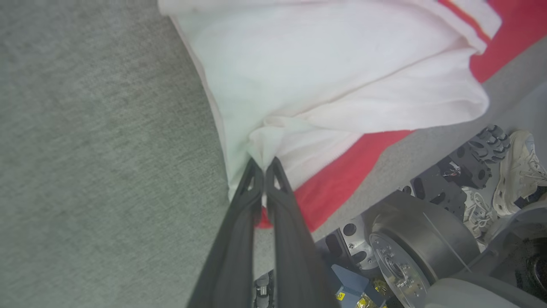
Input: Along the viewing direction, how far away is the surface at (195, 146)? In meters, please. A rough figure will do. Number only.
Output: 0.11
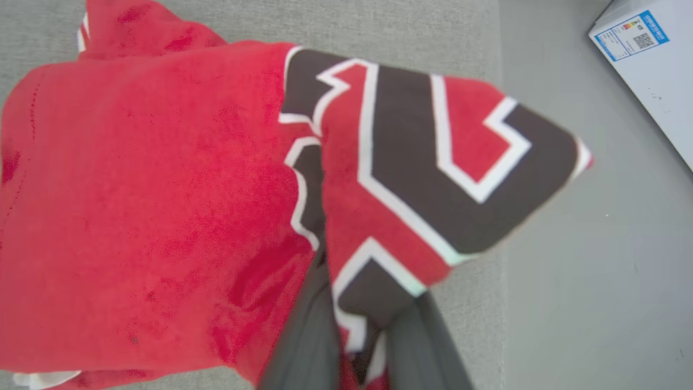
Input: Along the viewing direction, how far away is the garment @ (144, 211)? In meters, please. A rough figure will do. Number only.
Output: 0.10
